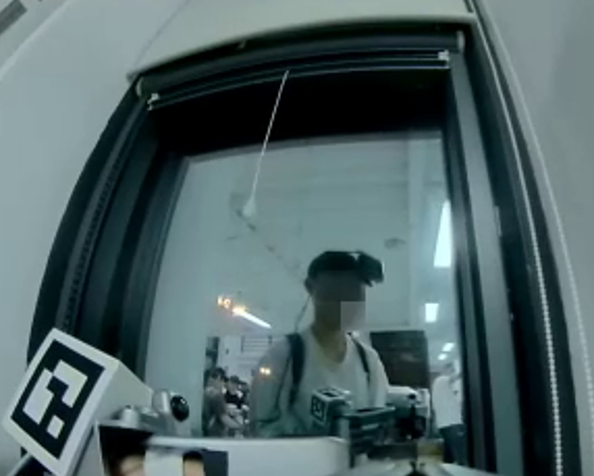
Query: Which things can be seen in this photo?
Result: There is a dark-framed window, a pull cord, a beaded chain, a black and white square marker, bright lights and a person in a light top with dark shoulder straps.
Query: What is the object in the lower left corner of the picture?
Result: It is a white, box-like object with a black and white square marker on it.
Query: Depth estimate for the blind seen at (304, 63), please. Measure in cm.
Result: 60.4 centimeters
Query: At what distance from the camera does pixel (154, 210) appear? Measure in cm.
Result: 72.8 centimeters
Query: quick q: pixel (487, 358) under 60 centimeters from the cam?
Result: yep
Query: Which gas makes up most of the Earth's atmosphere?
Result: Nitrogen
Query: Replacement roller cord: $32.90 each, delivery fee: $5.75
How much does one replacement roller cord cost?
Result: $32.90
Query: Pixel (553, 337) to the blind seen at (304, 63), how far? Measure in cm.
Result: 62.1 centimeters
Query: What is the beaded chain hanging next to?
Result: The beaded chain is hanging next to the dark window frame.
